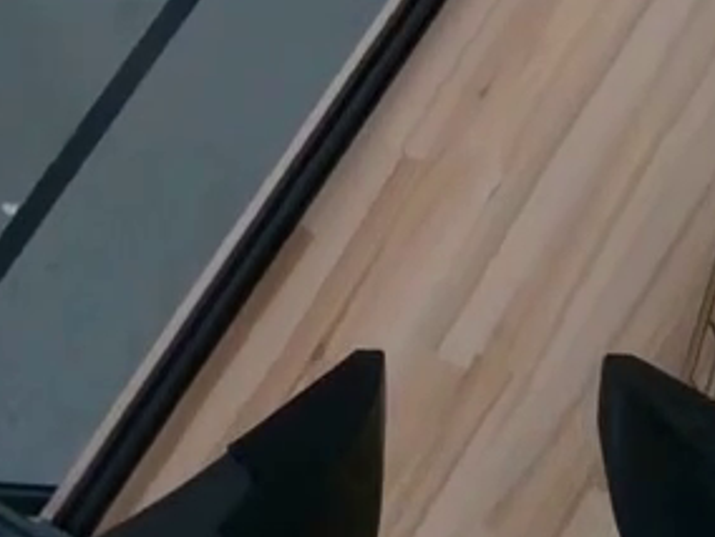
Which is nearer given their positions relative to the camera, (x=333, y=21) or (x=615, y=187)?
(x=615, y=187)

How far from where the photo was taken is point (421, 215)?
53.4cm

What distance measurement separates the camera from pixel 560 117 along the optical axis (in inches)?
20.54

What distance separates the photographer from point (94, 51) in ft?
6.074

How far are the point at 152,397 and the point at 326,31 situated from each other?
4.130ft

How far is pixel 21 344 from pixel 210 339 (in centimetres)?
124.8

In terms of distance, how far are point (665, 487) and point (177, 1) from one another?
1.887m

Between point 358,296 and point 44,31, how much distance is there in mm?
1660

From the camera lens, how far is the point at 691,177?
1.579 feet

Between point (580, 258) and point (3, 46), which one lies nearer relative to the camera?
point (580, 258)

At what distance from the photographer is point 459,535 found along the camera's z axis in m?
0.465

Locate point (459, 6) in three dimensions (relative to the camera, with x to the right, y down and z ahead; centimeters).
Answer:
(7.3, -18.7, 57.3)

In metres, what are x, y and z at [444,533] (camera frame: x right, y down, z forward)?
(0.051, 0.152, 0.468)

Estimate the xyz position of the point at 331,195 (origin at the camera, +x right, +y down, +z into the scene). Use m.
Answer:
(-0.017, -0.050, 0.560)

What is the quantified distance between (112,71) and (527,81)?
1.462 meters

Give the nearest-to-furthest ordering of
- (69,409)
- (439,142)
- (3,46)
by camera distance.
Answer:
(439,142) < (69,409) < (3,46)

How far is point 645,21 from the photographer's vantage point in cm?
52.2

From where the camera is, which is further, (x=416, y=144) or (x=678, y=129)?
(x=416, y=144)

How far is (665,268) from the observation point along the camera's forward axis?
1.543 ft

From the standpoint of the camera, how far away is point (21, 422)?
1603 millimetres

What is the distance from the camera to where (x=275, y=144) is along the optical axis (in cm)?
161.4

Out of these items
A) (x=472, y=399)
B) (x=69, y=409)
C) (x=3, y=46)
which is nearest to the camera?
(x=472, y=399)

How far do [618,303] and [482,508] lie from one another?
14.3 cm
